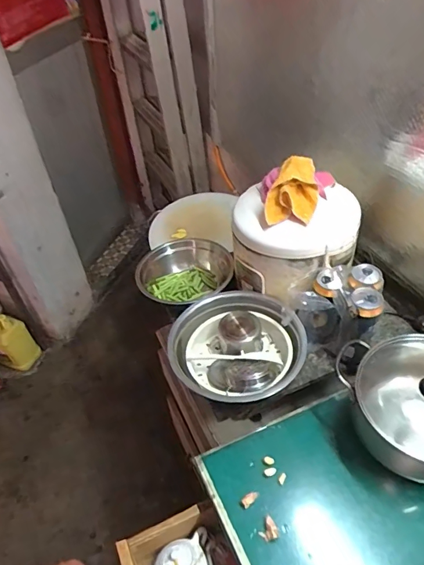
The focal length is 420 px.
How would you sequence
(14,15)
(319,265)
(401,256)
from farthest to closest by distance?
(14,15), (401,256), (319,265)

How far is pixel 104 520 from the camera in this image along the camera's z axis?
1.42 meters

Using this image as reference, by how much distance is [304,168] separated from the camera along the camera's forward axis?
83.0 cm

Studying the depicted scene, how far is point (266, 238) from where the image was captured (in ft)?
2.67

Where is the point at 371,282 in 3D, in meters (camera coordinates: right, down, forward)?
(0.308, 0.001, 0.807)

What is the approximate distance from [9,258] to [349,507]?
155.8cm

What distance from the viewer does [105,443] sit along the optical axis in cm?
165.2

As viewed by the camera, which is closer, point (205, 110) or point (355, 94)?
point (355, 94)

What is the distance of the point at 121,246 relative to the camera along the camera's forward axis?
2.30m

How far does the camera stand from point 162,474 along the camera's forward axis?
1.52 meters

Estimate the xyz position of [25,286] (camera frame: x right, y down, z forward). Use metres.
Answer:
(-0.795, 0.019, 1.801)

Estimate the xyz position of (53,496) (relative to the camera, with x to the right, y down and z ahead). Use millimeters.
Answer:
(-585, 790, 1513)

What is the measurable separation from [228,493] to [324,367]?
329 mm

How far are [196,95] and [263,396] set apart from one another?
1.32 meters

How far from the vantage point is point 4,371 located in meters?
1.88

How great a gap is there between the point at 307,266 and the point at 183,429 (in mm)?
692

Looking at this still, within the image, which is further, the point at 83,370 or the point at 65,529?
the point at 83,370

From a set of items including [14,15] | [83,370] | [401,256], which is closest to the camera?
[401,256]

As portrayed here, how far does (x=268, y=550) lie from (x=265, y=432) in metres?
0.19

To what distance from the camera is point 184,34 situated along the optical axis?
1.51 m

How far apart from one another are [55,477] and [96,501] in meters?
0.21

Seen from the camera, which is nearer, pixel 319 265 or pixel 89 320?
pixel 319 265

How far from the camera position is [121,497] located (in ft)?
4.84
